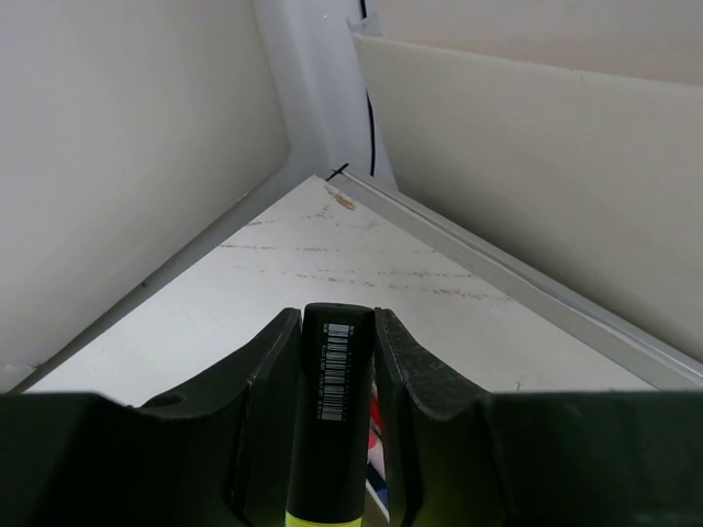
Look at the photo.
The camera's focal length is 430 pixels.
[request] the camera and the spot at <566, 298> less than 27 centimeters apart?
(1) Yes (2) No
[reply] (2)
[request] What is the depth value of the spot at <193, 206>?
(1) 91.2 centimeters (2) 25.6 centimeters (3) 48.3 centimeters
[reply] (3)
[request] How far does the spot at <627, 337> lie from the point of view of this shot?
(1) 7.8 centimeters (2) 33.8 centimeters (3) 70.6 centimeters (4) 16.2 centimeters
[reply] (2)
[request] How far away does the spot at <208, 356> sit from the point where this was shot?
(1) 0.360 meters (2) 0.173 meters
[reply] (1)
